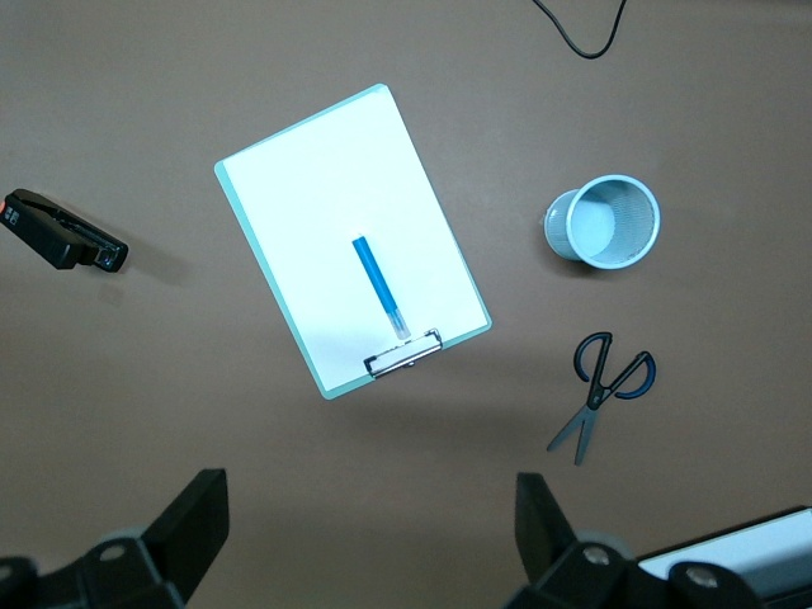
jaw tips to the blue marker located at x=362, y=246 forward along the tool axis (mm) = 414
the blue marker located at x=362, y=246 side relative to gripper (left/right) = left
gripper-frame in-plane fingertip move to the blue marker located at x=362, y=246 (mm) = 39 to the left, 81 up
